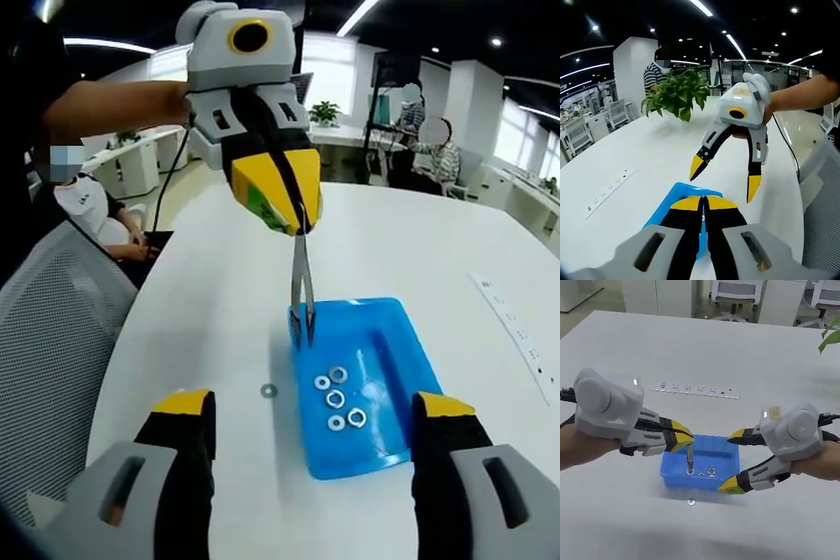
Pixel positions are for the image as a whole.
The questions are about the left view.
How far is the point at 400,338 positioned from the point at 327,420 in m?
0.11

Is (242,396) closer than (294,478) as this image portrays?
No

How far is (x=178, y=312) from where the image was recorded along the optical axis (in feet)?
1.02

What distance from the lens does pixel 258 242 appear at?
43.9cm

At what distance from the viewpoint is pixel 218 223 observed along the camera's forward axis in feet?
1.64

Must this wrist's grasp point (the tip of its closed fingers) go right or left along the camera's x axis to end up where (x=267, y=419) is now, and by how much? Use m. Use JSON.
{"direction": "left", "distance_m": 0.038}

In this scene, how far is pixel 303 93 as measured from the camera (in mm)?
635

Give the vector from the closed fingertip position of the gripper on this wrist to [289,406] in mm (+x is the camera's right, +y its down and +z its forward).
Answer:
(-16, 57, 92)

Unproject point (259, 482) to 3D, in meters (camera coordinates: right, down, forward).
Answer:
(-0.025, 0.170, 0.157)

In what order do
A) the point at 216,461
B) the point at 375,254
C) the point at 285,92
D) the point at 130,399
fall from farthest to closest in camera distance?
the point at 375,254, the point at 130,399, the point at 216,461, the point at 285,92

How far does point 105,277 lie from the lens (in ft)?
0.97

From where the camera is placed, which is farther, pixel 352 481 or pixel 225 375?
pixel 225 375

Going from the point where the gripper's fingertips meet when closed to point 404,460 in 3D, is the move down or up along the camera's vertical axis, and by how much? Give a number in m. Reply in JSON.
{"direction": "down", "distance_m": 0.065}

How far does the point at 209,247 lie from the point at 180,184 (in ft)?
10.20

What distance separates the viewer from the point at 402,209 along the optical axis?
0.58 metres

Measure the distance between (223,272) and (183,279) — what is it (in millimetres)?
64

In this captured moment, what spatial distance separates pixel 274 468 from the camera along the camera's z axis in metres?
0.17

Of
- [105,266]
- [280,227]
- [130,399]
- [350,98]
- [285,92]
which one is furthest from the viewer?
[350,98]

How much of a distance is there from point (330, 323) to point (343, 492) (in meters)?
0.18

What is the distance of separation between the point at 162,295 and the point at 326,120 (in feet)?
9.97

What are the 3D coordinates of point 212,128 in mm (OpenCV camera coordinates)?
(-44, -89, 123)

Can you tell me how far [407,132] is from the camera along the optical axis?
4.669ft

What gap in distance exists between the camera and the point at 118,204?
2.897 ft

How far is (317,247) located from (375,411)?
289mm

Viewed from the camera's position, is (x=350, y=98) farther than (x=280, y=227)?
Yes

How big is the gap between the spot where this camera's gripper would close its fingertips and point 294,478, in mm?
111

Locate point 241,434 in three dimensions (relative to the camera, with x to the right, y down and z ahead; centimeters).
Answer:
(-4.1, 14.0, 19.3)
